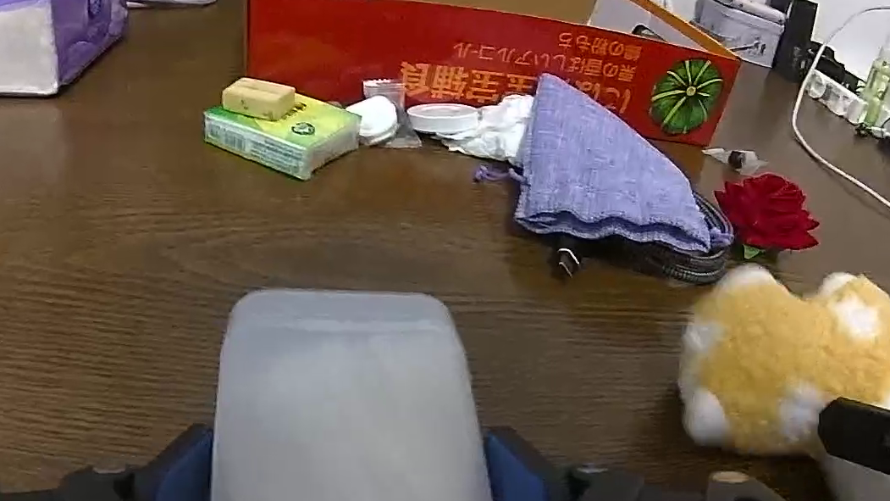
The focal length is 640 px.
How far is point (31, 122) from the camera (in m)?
0.329
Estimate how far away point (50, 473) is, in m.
0.163
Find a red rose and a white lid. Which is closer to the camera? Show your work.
Red rose: pixel (767, 216), depth ≈ 27.9 cm
White lid: pixel (441, 120), depth ≈ 33.5 cm
Compare the depths: 27.9 < 33.5
Closer to the camera: red rose
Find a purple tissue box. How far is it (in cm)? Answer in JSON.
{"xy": [26, 30], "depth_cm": 32.6}
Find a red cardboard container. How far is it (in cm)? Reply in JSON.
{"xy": [441, 47], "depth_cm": 34.7}
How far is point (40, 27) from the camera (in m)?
0.326
